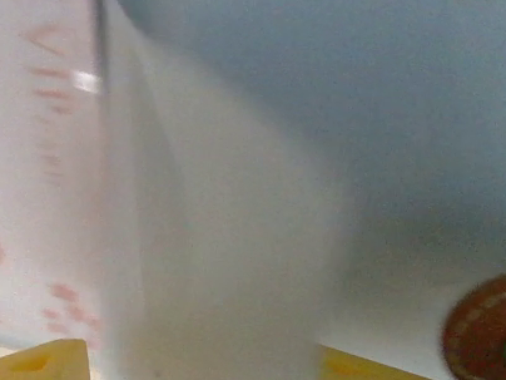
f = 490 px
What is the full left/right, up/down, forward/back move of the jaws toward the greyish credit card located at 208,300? Right 0.4 centimetres / up 1.4 centimetres / forward 0.1 centimetres.
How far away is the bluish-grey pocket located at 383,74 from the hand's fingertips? About 6.2 centimetres.
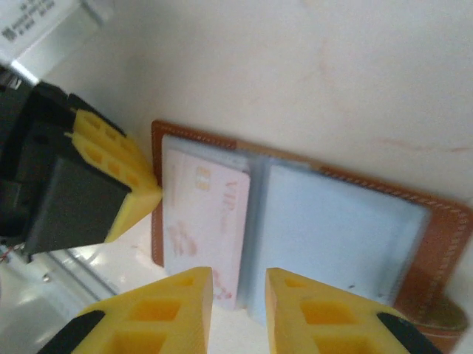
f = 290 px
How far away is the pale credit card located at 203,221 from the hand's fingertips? About 6.8 centimetres.
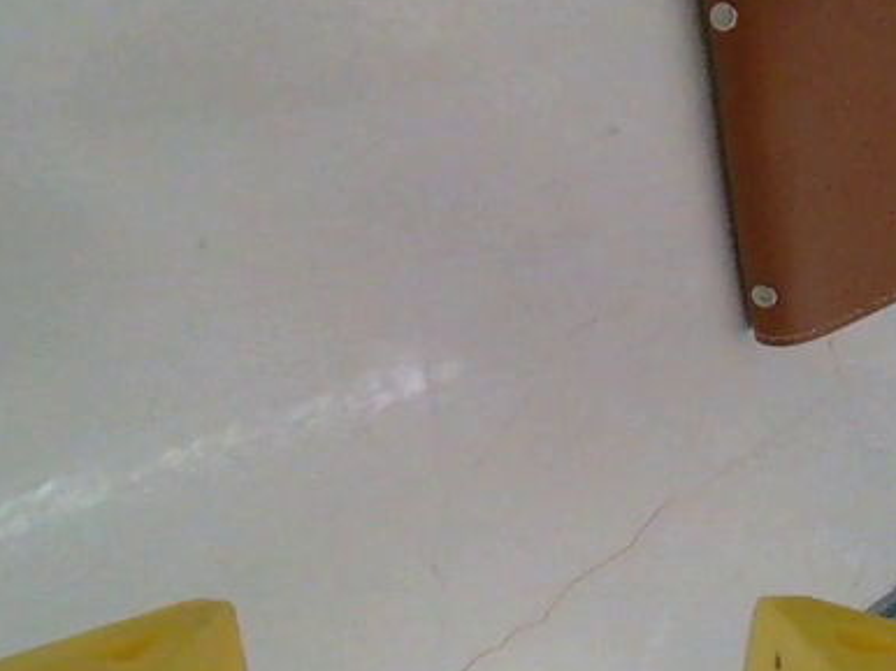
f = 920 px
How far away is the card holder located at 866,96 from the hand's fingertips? About 18.3 centimetres.
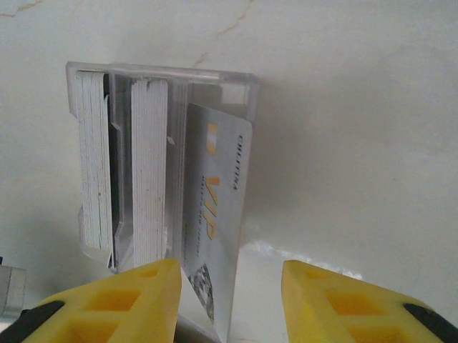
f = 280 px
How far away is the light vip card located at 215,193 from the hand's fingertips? About 3.0 centimetres.
